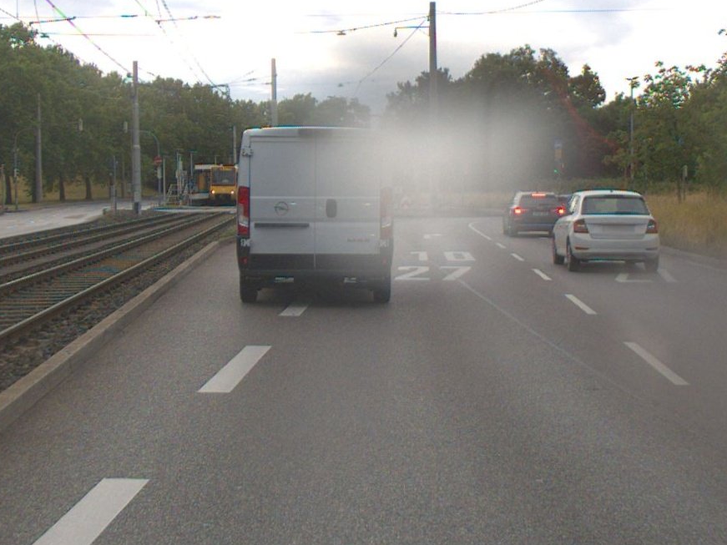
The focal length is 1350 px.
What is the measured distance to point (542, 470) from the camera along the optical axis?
278 inches

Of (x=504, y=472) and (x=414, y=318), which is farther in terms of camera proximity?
(x=414, y=318)

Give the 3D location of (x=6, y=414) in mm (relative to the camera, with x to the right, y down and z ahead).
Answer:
(-2191, 829, 8297)

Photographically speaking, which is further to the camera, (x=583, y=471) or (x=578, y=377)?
(x=578, y=377)

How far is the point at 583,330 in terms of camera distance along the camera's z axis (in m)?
13.5

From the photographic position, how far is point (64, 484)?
21.9 ft

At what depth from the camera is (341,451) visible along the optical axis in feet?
24.5

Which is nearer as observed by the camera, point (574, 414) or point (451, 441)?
point (451, 441)

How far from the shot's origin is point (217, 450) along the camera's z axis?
7.52 m

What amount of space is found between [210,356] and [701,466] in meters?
5.28

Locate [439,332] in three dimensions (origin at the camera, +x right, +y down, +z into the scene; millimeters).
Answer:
(749, 558, 13378)

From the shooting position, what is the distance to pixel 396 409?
8823mm

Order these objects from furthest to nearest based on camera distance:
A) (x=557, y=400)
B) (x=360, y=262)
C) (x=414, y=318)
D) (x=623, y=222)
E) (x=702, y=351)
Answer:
(x=623, y=222), (x=360, y=262), (x=414, y=318), (x=702, y=351), (x=557, y=400)

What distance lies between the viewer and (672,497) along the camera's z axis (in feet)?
21.4

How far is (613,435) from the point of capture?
8012 mm

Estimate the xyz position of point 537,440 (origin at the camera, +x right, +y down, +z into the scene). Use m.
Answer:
(1.01, 0.92, 7.88)

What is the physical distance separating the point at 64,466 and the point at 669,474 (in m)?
3.11

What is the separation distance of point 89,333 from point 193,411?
11.3 feet

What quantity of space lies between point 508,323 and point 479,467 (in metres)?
7.00

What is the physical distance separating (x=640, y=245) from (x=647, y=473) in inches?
689

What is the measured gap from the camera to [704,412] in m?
8.74

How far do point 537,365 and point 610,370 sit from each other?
2.13 feet

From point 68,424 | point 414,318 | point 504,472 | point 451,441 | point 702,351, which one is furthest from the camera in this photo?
point 414,318
